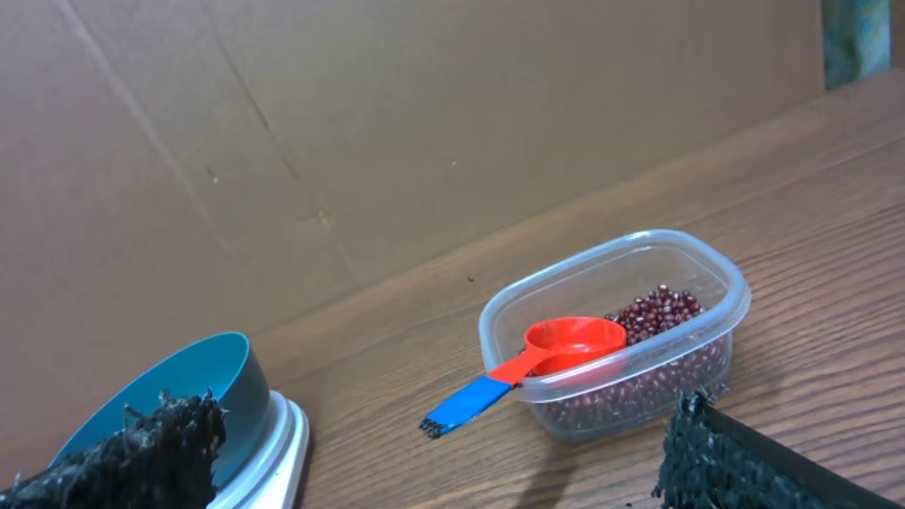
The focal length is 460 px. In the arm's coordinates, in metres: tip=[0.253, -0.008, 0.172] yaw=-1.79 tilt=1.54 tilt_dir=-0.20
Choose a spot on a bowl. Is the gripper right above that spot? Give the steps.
Bowl: pixel (591, 400)
Where the gripper would land: below the picture
Gap right in the picture ≈ 0.026 m
Gap up in the picture ≈ 0.125 m
Picture right, in the arm's axes = (cos(yaw), sin(yaw)) = (cos(-1.79), sin(-1.79)) = (-0.217, -0.976)
Picture up, in the arm's axes = (-sin(yaw), cos(yaw)) = (0.976, -0.217)
Move = gap right · picture right + gap up · picture up = 0.026 · (-0.217, -0.976) + 0.125 · (0.976, -0.217) = (0.116, -0.053) m
New position = tip + move = (0.253, -0.008) + (0.116, -0.053) = (0.369, -0.061) m
Length of the move = √(0.116² + (-0.053)²) = 0.128 m
Lined up (within 0.02 m)? 0.128 ≥ 0.02, so no
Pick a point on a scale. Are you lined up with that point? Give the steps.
Scale: pixel (262, 487)
Where the gripper would land: below the picture
Gap right in the picture ≈ -0.225 m
Gap up in the picture ≈ 0.156 m
Picture right, in the arm's axes = (cos(yaw), sin(yaw)) = (cos(-1.79), sin(-1.79)) = (-0.217, -0.976)
Picture up, in the arm's axes = (-sin(yaw), cos(yaw)) = (0.976, -0.217)
Move = gap right · picture right + gap up · picture up = -0.225 · (-0.217, -0.976) + 0.156 · (0.976, -0.217) = (0.201, 0.186) m
New position = tip + move = (0.253, -0.008) + (0.201, 0.186) = (0.454, 0.178) m
Length of the move = √(0.201² + 0.186²) = 0.274 m
Lined up (within 0.02 m)? 0.274 ≥ 0.02, so no
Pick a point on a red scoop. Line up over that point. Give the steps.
Red scoop: pixel (573, 345)
Where the gripper would land: below the picture
Gap right in the picture ≈ 0.026 m
Gap up in the picture ≈ 0.181 m
Picture right, in the arm's axes = (cos(yaw), sin(yaw)) = (cos(-1.79), sin(-1.79)) = (-0.217, -0.976)
Picture up, in the arm's axes = (-sin(yaw), cos(yaw)) = (0.976, -0.217)
Move = gap right · picture right + gap up · picture up = 0.026 · (-0.217, -0.976) + 0.181 · (0.976, -0.217) = (0.171, -0.065) m
New position = tip + move = (0.253, -0.008) + (0.171, -0.065) = (0.424, -0.073) m
Length of the move = √(0.171² + (-0.065)²) = 0.183 m
Already lined up (within 0.02 m)? 0.183 ≥ 0.02, so no
